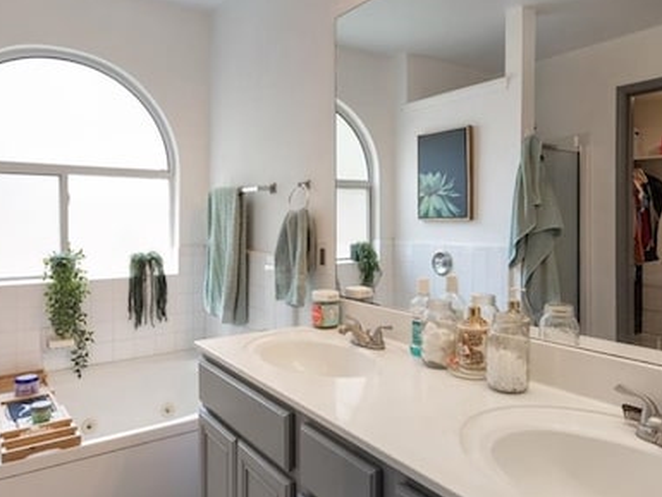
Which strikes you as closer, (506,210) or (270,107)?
(506,210)

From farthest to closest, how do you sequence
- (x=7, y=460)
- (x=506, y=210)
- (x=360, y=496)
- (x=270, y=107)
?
(x=270, y=107), (x=7, y=460), (x=506, y=210), (x=360, y=496)

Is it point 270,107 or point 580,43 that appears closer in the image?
point 580,43

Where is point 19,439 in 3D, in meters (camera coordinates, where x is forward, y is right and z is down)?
(1.84, -1.17, 0.71)

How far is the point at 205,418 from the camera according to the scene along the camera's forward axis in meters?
1.69

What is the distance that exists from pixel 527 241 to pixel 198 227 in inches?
90.3

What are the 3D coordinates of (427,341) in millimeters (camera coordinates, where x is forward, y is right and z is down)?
(1400, 279, 264)

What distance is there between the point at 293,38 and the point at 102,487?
6.80 ft

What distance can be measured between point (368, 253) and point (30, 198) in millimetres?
2031

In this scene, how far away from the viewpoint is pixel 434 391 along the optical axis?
1192 millimetres

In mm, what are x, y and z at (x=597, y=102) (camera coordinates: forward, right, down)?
(1118, 636, -351)

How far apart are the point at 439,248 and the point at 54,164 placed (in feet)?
7.58

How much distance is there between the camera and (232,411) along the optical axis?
58.6 inches

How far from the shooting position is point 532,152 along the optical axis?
49.7 inches

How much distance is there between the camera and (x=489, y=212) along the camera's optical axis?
1.40 meters

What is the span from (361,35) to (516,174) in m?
0.90

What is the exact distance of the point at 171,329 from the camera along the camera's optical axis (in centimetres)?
304

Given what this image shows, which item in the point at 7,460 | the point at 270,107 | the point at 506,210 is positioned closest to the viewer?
the point at 506,210

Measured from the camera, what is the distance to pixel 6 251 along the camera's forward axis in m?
2.62

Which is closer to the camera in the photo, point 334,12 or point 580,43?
point 580,43

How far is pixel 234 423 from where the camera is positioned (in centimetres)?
149

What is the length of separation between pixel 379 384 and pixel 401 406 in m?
0.17

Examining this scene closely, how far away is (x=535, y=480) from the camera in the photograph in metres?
0.95
